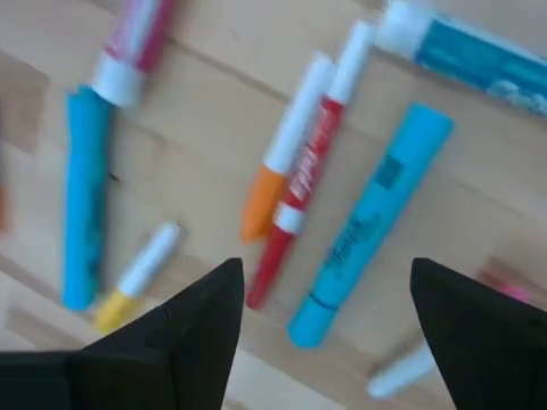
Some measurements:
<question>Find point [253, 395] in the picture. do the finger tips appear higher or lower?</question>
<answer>higher</answer>
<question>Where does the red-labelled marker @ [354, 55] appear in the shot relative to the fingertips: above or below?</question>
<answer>above</answer>
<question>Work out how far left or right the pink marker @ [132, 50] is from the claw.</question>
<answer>left 3.1 inches</answer>
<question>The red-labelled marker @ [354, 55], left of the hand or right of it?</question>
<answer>right</answer>
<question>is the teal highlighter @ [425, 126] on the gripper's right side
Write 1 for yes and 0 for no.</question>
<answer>1</answer>
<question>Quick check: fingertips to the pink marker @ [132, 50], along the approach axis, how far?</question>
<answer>approx. 2.8 inches</answer>
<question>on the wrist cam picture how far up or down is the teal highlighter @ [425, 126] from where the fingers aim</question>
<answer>up 1.4 inches</answer>
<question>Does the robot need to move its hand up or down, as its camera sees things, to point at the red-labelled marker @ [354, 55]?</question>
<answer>up</answer>
